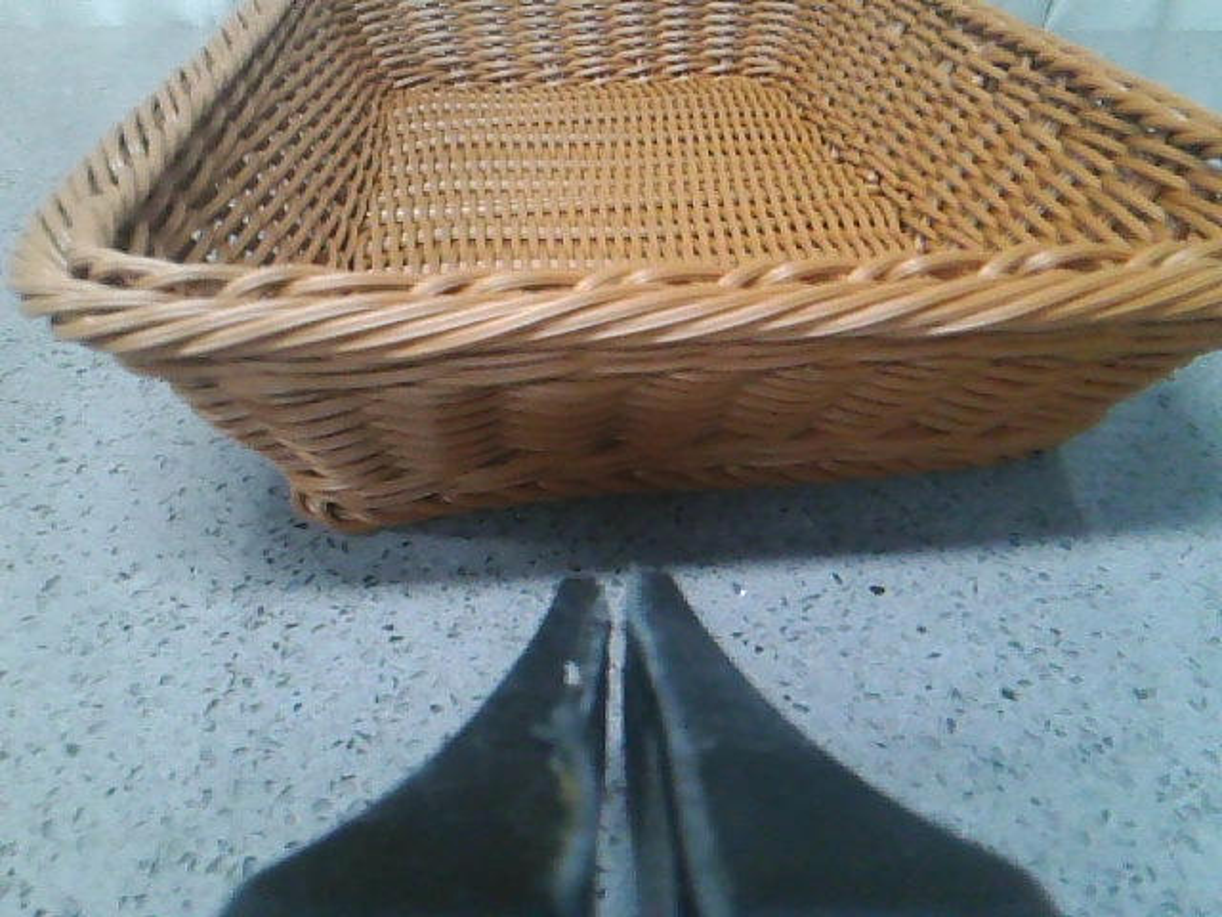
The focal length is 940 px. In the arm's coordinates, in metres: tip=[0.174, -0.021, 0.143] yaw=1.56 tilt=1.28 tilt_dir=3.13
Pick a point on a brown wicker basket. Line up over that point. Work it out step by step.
Brown wicker basket: pixel (632, 327)
Going straight down, the gripper lands at: (595, 864)
Offset right in the picture ~ 0.002 m
Offset up in the picture ~ 0.053 m
Picture right, in the arm's axes = (cos(yaw), sin(yaw)) = (cos(1.56), sin(1.56)) = (0.011, 1.000)
Picture up, in the arm's axes = (-sin(yaw), cos(yaw)) = (-1.000, 0.011)
Move = offset right * picture right + offset up * picture up = 0.002 * (0.011, 1.000) + 0.053 * (-1.000, 0.011) = (-0.053, 0.003) m
Target = tip + move = (0.174, -0.021) + (-0.053, 0.003) = (0.121, -0.018) m
Distance to move = sqrt((-0.053)**2 + 0.003**2) = 0.053 m
Already lined up (within 0.02 m)? 0.053 >= 0.02, so no
